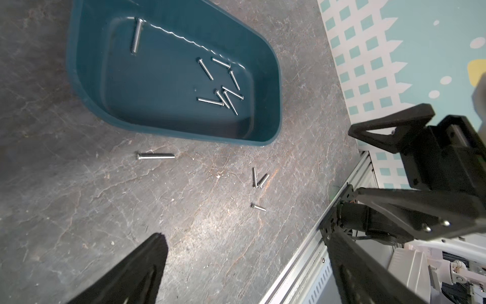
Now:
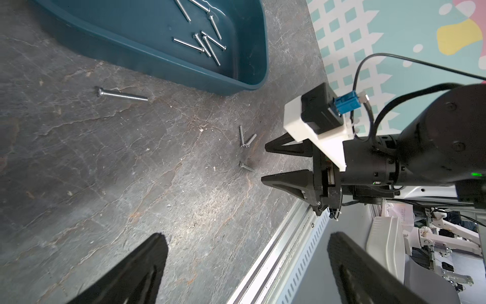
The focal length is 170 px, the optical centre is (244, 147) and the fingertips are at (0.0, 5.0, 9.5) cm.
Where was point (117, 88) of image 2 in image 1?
[151, 150]
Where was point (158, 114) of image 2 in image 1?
[182, 167]
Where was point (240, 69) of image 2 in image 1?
[256, 114]
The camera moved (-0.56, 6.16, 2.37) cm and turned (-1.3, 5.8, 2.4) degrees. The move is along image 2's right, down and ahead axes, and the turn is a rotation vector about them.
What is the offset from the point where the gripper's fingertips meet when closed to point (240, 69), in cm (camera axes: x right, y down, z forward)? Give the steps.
Match in image 1: (256, 114)
Lens distortion: small
Without the rotation = (256, 114) rotated by (1.3, -5.8, -2.4) degrees = (237, 110)
Parallax in y = 110 − 69 = 41 px
Pixels from centre = 110 − 147 = -37 px
Depth = (focal length × move down − pixels from centre × move ahead) ÷ parallax = (170 × 6.16 − (-37) × 2.37) ÷ 41 = (1047.2 − (-87.69)) ÷ 41 = 1134.89 ÷ 41 = 27.7 cm
Right of the camera ≈ -0.7 cm
Down from the camera ≈ -11.9 cm
From the fingertips = (right, down, depth) − fingertips = (-0.7, -11.9, 27.7) − (0.0, 5.0, 9.5) = (-0.7, -16.9, 18.2) cm
Between the fingers? no
